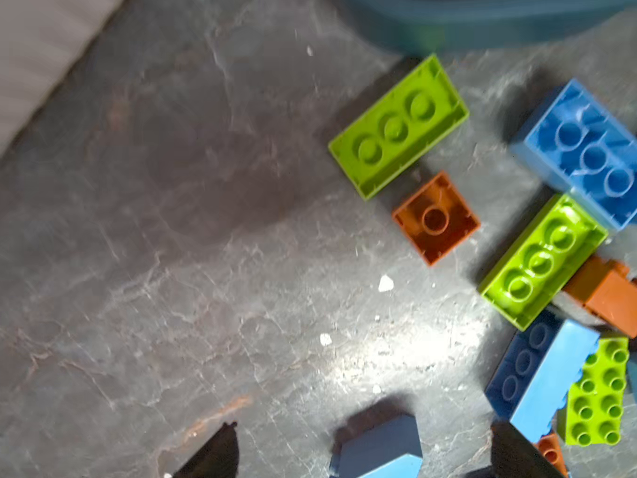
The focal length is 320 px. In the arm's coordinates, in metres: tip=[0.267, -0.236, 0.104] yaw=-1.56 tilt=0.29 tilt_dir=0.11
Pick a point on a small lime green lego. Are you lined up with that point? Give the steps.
Small lime green lego: at (589, 417)
Where the gripper would land: (367, 321)
Error right in the image ≈ 0.127 m
Error up in the image ≈ -0.049 m
Image right, in the arm's axes = (cos(yaw), sin(yaw)) = (cos(-1.56), sin(-1.56)) = (0.011, -1.000)
Image up, in the arm's axes = (-sin(yaw), cos(yaw)) = (1.000, 0.011)
Move = error right × image right + error up × image up = 0.127 × (0.011, -1.000) + (-0.049) × (1.000, 0.011) = (-0.048, -0.128) m
Target = tip + move = (0.267, -0.236) + (-0.048, -0.128) = (0.219, -0.364) m
Distance to move = √((-0.048)² + (-0.128)²) = 0.137 m
Lined up (within 0.02 m)? 0.137 ≥ 0.02, so no
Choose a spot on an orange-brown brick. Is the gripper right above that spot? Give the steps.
Orange-brown brick: at (617, 298)
Where the gripper would land: (367, 321)
Error right in the image ≈ 0.120 m
Error up in the image ≈ 0.023 m
Image right, in the arm's axes = (cos(yaw), sin(yaw)) = (cos(-1.56), sin(-1.56)) = (0.011, -1.000)
Image up, in the arm's axes = (-sin(yaw), cos(yaw)) = (1.000, 0.011)
Move = error right × image right + error up × image up = 0.120 × (0.011, -1.000) + 0.023 × (1.000, 0.011) = (0.024, -0.120) m
Target = tip + move = (0.267, -0.236) + (0.024, -0.120) = (0.291, -0.356) m
Distance to move = √(0.024² + (-0.120)²) = 0.122 m
Lined up (within 0.02 m)? 0.122 ≥ 0.02, so no
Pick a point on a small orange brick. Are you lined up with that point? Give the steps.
Small orange brick: at (436, 218)
Where the gripper would land: (367, 321)
Error right in the image ≈ 0.035 m
Error up in the image ≈ 0.058 m
Image right, in the arm's axes = (cos(yaw), sin(yaw)) = (cos(-1.56), sin(-1.56)) = (0.011, -1.000)
Image up, in the arm's axes = (-sin(yaw), cos(yaw)) = (1.000, 0.011)
Move = error right × image right + error up × image up = 0.035 × (0.011, -1.000) + 0.058 × (1.000, 0.011) = (0.058, -0.034) m
Target = tip + move = (0.267, -0.236) + (0.058, -0.034) = (0.325, -0.270) m
Distance to move = √(0.058² + (-0.034)²) = 0.067 m
Lined up (within 0.02 m)? 0.067 ≥ 0.02, so no
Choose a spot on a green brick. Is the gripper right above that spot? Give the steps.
Green brick: at (414, 116)
Where the gripper would land: (367, 321)
Error right in the image ≈ 0.023 m
Error up in the image ≈ 0.105 m
Image right, in the arm's axes = (cos(yaw), sin(yaw)) = (cos(-1.56), sin(-1.56)) = (0.011, -1.000)
Image up, in the arm's axes = (-sin(yaw), cos(yaw)) = (1.000, 0.011)
Move = error right × image right + error up × image up = 0.023 × (0.011, -1.000) + 0.105 × (1.000, 0.011) = (0.105, -0.022) m
Target = tip + move = (0.267, -0.236) + (0.105, -0.022) = (0.372, -0.258) m
Distance to move = √(0.105² + (-0.022)²) = 0.107 m
Lined up (within 0.02 m)? 0.107 ≥ 0.02, so no
